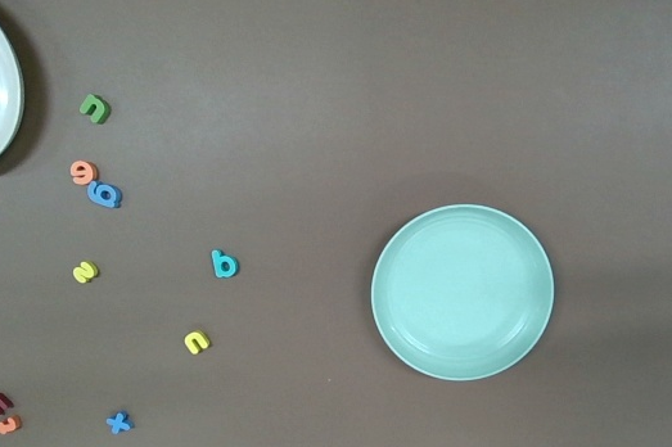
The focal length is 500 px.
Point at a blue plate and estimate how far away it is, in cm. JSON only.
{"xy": [463, 279], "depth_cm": 55.9}
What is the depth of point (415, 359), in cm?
57.0
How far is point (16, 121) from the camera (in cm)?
52.2
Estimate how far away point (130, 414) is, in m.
0.62
